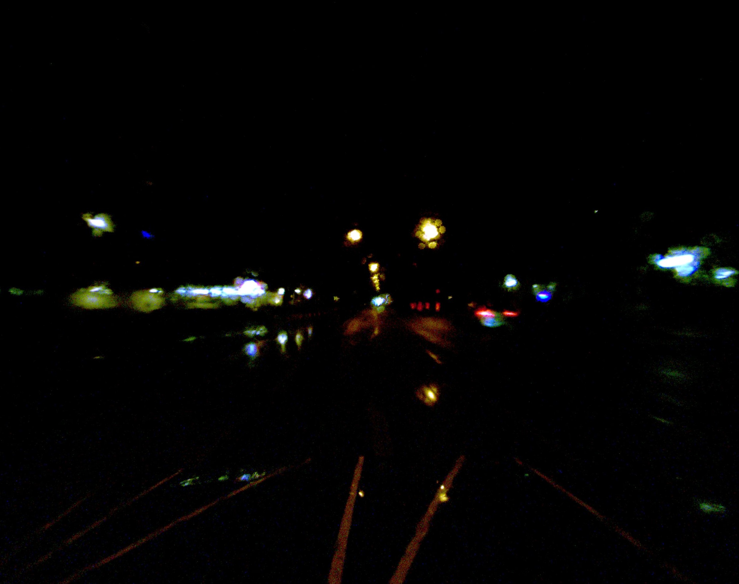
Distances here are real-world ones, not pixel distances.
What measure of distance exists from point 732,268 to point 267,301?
51.5m

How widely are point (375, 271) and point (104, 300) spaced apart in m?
45.0

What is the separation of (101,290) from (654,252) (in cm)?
5835

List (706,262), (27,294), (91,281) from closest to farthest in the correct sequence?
(27,294) < (91,281) < (706,262)

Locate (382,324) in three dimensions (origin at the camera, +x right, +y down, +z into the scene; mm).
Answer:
(1169, 2715, 25059)

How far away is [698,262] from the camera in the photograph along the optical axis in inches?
1331

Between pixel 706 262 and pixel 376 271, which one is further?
pixel 376 271

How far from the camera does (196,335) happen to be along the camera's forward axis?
54.7 ft

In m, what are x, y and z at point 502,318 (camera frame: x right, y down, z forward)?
(6.36, 1.25, 14.38)

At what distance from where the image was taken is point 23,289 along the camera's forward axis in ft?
74.8

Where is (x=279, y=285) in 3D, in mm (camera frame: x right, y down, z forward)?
(-10979, -830, 36520)

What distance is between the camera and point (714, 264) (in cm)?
3339

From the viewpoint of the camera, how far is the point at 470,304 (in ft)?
160

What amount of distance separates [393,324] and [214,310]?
59.5 feet

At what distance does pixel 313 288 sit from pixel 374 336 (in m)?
25.3

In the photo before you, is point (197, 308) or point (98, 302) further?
point (197, 308)

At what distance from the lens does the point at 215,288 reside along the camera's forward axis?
33190mm

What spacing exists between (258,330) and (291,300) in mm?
14910

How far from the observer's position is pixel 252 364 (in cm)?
776

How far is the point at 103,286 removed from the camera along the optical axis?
25.9 meters

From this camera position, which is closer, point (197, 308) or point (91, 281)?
point (91, 281)

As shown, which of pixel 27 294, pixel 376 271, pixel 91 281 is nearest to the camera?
pixel 27 294

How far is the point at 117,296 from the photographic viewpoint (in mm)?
28678
